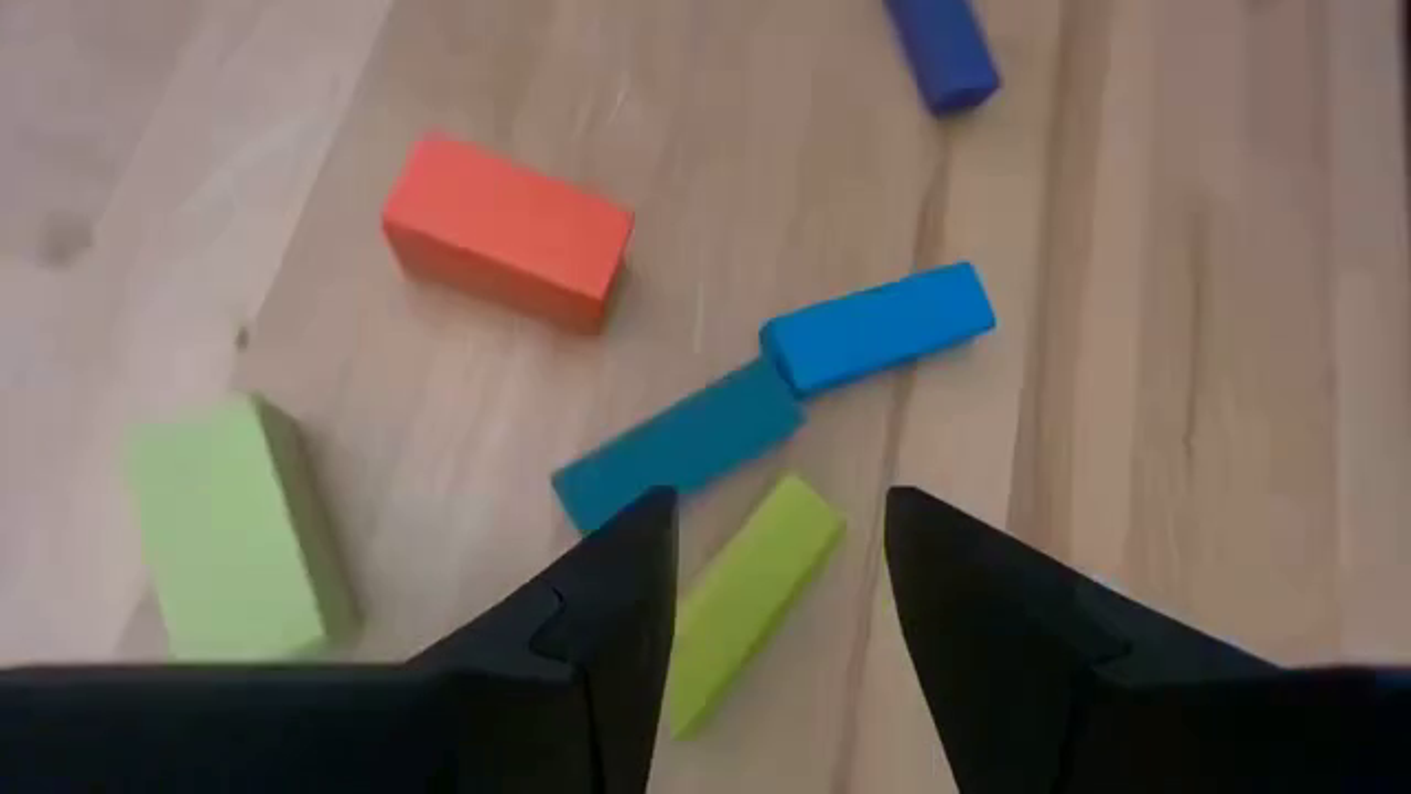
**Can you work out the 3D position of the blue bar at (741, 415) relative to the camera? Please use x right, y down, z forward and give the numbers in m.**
(0.009, 0.003, 0.207)

